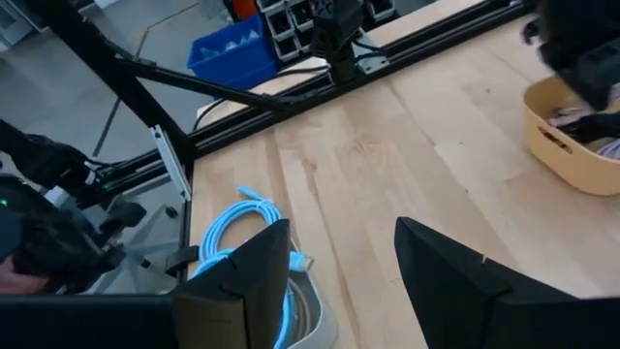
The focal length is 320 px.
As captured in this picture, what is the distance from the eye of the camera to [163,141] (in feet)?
1.920

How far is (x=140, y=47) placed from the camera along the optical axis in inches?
157.57

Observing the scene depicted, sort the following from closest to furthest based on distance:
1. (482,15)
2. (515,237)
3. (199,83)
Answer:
(515,237) < (199,83) < (482,15)

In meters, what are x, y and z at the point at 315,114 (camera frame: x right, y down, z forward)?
(0.008, -0.121, 0.618)

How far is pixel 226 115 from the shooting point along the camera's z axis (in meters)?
0.703

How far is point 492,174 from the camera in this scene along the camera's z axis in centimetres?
41.1

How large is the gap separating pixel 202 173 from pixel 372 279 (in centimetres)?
40.6

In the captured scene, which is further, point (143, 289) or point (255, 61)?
point (255, 61)

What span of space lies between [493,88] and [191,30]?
4077 mm

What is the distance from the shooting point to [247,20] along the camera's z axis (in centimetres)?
226.1

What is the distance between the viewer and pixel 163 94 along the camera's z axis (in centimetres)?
293.0

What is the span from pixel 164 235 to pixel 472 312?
177.2 centimetres

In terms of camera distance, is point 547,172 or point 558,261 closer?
point 558,261

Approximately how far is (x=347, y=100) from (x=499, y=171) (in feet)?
0.996

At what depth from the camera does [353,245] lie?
41.7 centimetres

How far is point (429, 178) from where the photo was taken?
1.440ft

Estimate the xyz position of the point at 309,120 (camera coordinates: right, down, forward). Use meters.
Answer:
(-0.003, -0.109, 0.611)
